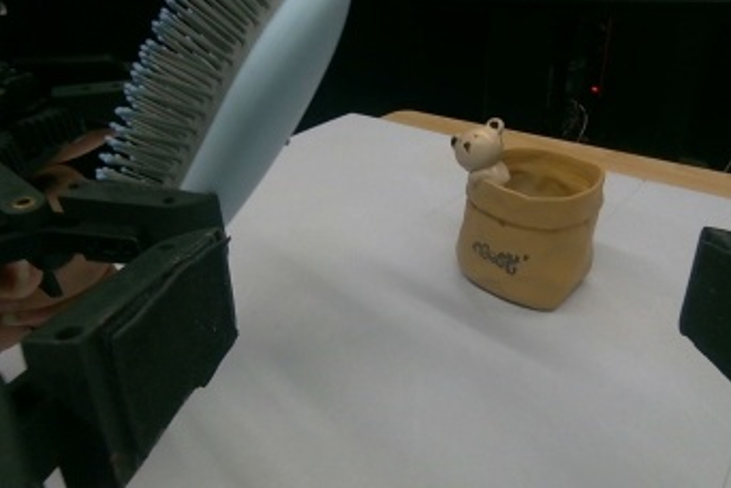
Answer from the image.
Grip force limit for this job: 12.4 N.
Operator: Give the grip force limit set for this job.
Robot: 12.4 N
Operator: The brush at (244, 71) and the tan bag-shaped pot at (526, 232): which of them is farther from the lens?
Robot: the tan bag-shaped pot
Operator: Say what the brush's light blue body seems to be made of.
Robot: Probably plastic
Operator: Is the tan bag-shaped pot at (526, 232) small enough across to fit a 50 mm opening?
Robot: no
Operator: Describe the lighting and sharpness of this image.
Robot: The image is dim and slightly soft, with a very dark background.
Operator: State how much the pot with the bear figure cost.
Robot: Can't tell from the photo
